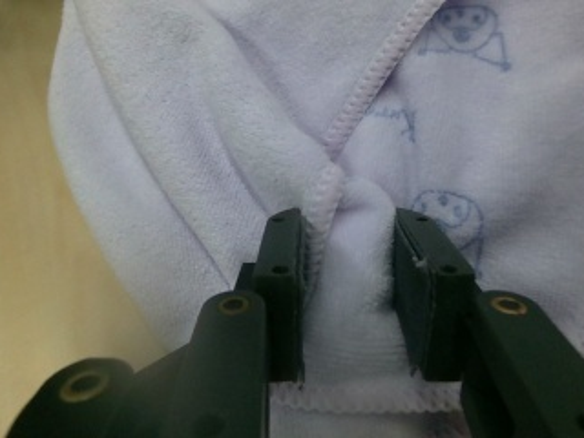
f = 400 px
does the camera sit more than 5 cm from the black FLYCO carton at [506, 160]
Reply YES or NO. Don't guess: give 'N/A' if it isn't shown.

N/A

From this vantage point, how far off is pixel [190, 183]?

about 11.4 cm

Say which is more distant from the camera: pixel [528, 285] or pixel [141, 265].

pixel [141, 265]

